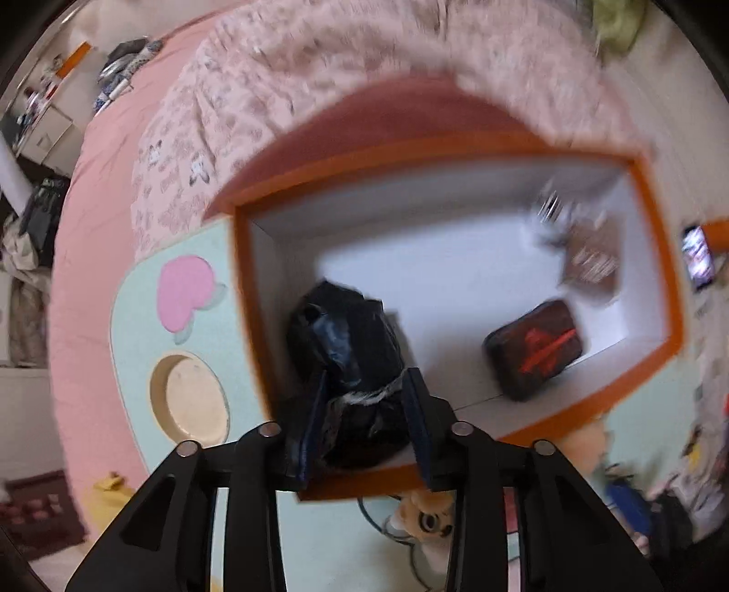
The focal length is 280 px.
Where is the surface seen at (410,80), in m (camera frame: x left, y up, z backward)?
(-0.046, 0.216, -0.204)

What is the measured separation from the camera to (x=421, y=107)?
0.585 ft

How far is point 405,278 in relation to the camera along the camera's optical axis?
0.161 metres

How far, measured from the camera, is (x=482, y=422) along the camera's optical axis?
0.126 meters

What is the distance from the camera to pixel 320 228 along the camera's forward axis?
15.2cm

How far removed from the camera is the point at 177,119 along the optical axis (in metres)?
0.410

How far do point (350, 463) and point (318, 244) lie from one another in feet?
0.393

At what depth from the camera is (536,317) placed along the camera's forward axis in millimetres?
131

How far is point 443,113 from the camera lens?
17.6cm

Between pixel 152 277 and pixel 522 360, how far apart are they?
257mm

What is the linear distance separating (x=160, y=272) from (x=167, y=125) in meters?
0.527

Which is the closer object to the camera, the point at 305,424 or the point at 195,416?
the point at 305,424

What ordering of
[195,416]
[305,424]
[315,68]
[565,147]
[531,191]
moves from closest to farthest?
[305,424], [565,147], [531,191], [195,416], [315,68]

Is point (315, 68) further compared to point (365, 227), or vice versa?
point (315, 68)

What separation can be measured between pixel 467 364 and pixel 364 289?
0.247 ft

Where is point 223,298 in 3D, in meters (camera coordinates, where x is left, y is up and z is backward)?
(0.091, 0.004, -0.169)

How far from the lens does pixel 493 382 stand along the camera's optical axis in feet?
0.499

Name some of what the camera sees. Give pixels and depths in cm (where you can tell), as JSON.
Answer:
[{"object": "phone", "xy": [697, 264]}, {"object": "black-and-red case", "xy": [533, 355], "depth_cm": 12.6}]
